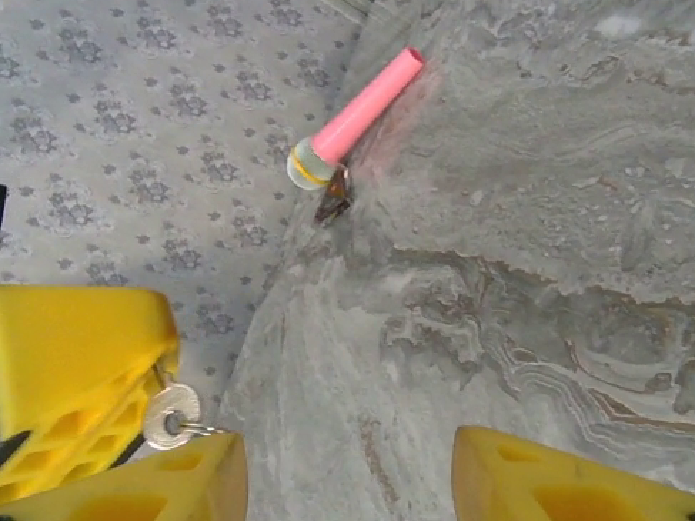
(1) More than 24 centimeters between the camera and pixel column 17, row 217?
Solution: yes
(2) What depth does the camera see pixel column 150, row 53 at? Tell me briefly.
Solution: Looks like 65.0 centimeters.
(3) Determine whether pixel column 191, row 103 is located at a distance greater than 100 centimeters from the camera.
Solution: no
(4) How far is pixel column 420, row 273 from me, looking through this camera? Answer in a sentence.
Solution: It's roughly 35.6 centimeters from the lens.
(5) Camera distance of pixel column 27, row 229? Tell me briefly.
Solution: About 58.8 centimeters from the camera.
